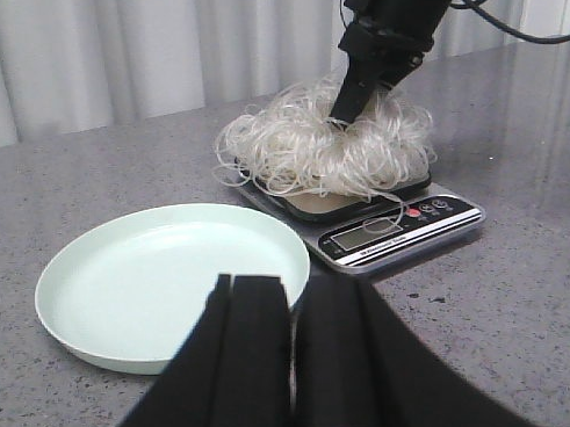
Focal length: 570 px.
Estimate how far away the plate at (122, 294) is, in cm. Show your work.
Physical span ≈ 17.6 cm
Opposite edges: (55, 336), (281, 221)
Apparent span = √((281 - 55)² + (336 - 221)²) = 254 px
Depth = focal length × physical span / apparent span = 570 × 17.6 / 254 = 39.5 cm
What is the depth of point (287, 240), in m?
0.43
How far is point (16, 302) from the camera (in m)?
0.40
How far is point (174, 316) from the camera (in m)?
0.37
